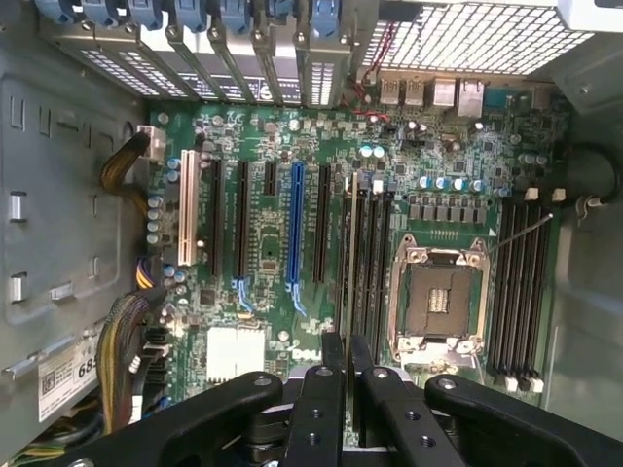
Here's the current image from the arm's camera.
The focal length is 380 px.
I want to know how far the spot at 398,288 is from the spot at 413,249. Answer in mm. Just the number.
33
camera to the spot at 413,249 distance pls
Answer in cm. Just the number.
29.4
